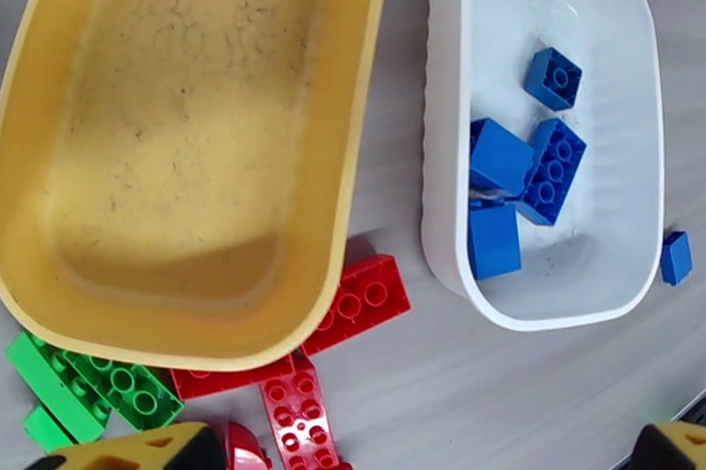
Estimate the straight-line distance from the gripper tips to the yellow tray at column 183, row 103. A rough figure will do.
212 mm
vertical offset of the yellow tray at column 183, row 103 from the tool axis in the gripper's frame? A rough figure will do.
41 mm up
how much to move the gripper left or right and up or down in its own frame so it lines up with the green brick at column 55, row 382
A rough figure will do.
172 mm left, then 57 mm down
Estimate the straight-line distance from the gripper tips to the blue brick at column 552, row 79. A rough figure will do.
273 mm
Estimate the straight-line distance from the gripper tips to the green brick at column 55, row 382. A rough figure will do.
191 mm
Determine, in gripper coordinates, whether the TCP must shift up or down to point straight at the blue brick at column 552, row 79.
up
